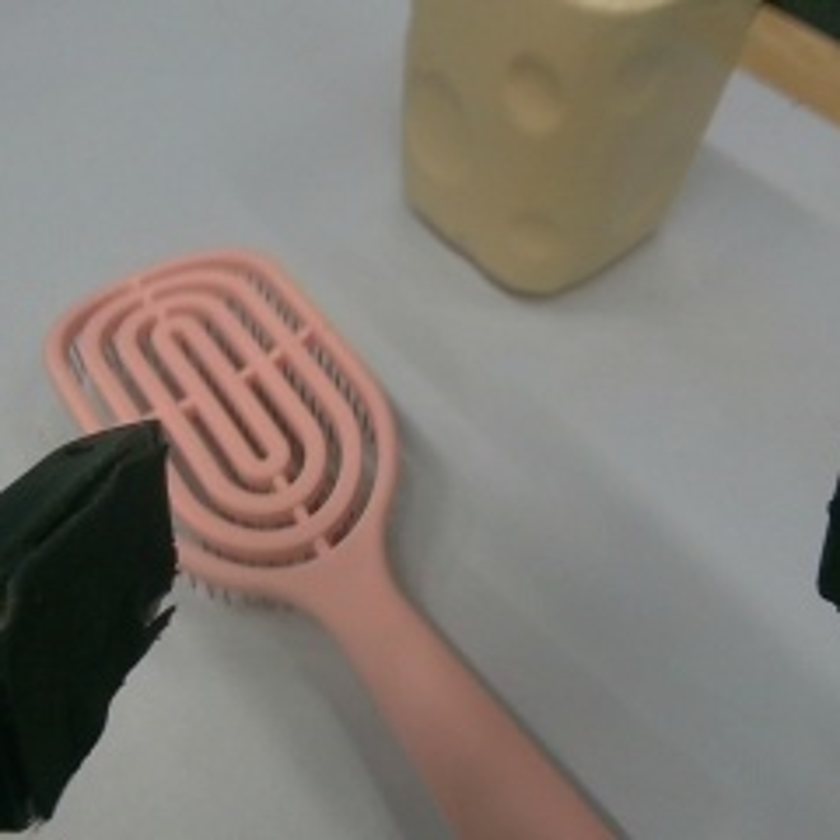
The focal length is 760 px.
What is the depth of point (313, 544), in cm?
19.4
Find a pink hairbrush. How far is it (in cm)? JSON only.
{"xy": [201, 348], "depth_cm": 21.6}
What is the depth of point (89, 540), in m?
0.072
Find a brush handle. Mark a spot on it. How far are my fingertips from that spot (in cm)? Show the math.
Where the fingertips would meet: at (479, 463), depth ~ 11.2 cm
Brush handle: at (505, 796), depth ~ 16.2 cm
Forward = object depth - fingertip depth = 16.2 - 11.2 = 5.0 cm
Right of the fingertips ~ 1.0 cm
Down from the fingertips ~ 7.4 cm
Distance = sqrt(forward**2 + right**2 + down**2) = sqrt(5.0**2 + 1.0**2 + 7.4**2) = 9.0 cm
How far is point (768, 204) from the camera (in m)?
0.307
